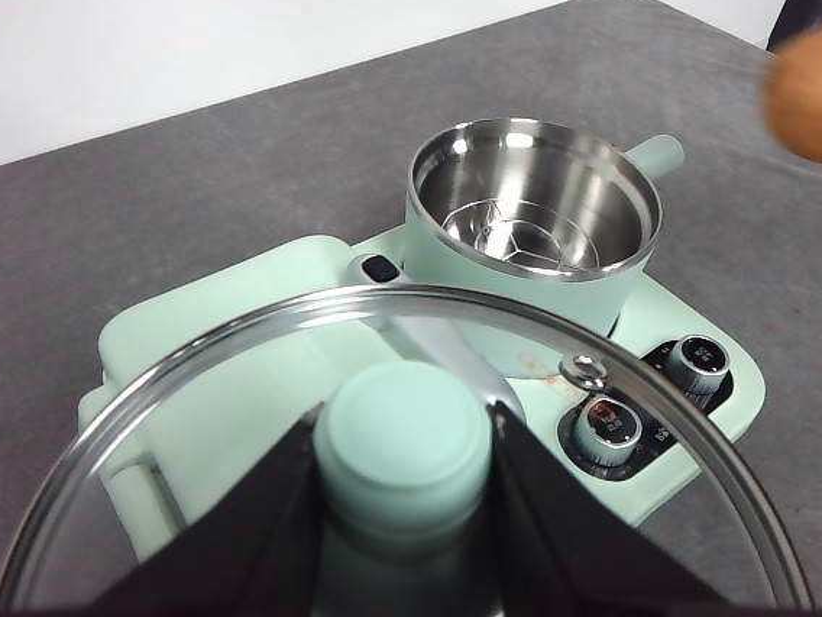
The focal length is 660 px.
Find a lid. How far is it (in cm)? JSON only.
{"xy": [636, 461], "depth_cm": 36.4}
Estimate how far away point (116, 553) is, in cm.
35.8
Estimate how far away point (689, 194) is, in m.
0.656
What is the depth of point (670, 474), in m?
0.366
